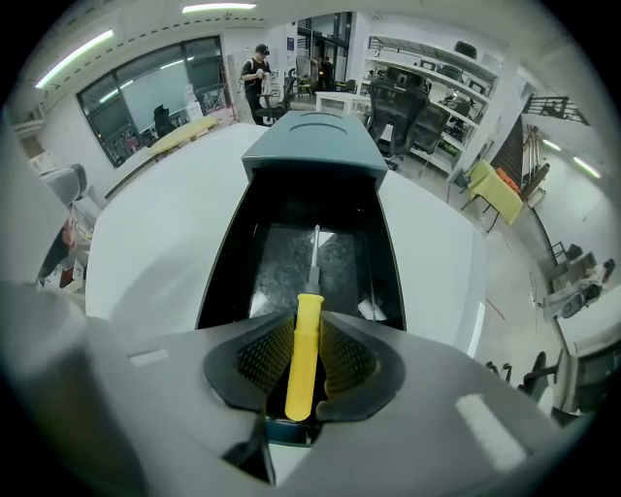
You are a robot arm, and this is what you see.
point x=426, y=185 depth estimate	163.2 cm.
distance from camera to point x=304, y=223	17.0 cm.
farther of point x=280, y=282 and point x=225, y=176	Point x=225, y=176.
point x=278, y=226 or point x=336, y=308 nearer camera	Point x=336, y=308.
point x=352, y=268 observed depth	14.4 cm.
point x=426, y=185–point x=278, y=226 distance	234.6 cm.
